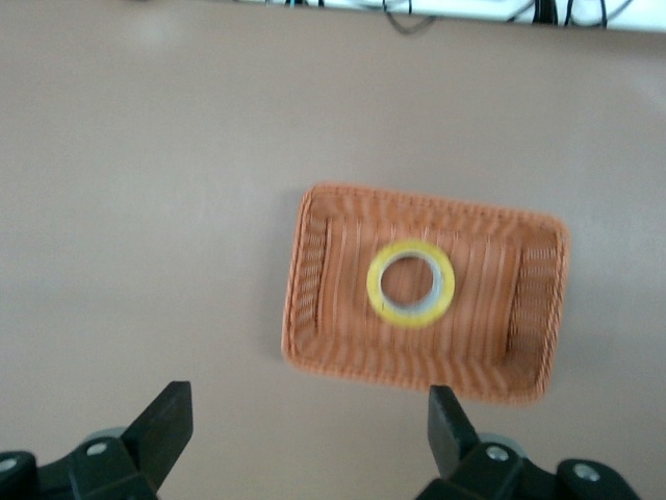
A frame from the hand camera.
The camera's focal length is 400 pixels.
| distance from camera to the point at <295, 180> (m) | 0.578 |
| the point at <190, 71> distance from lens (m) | 0.580 |
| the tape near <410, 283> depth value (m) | 0.572 |
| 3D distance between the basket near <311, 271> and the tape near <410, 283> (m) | 0.141 |
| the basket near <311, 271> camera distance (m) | 0.552 |
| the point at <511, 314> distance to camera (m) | 0.563 |
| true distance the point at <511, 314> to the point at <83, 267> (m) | 0.626 |
